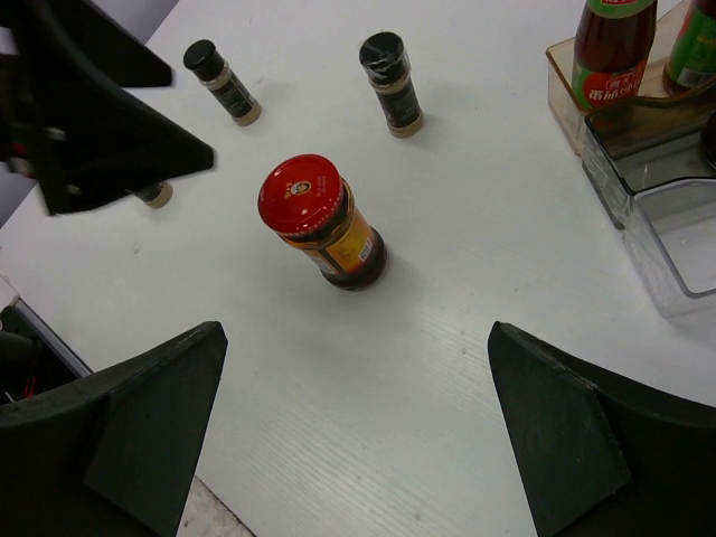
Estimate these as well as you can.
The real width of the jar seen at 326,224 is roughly 56 mm.
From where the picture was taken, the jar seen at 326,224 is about 310 mm away.
